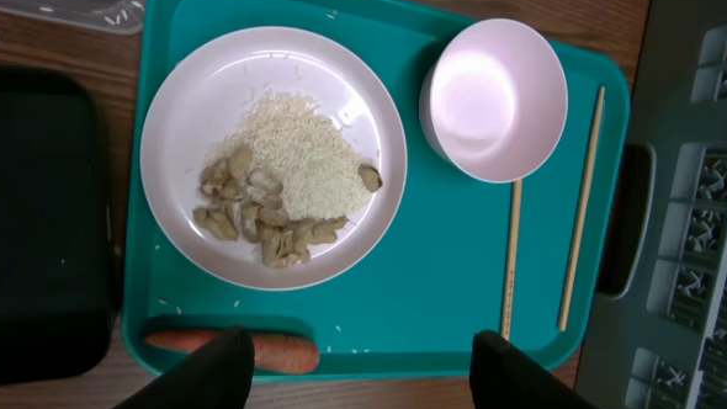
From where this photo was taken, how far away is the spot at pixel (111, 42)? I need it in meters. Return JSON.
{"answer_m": 0.262}

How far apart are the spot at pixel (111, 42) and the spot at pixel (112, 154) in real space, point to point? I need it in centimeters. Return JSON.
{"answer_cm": 7.4}

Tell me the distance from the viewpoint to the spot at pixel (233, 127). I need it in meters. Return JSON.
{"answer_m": 0.282}

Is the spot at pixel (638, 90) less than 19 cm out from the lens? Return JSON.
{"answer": false}

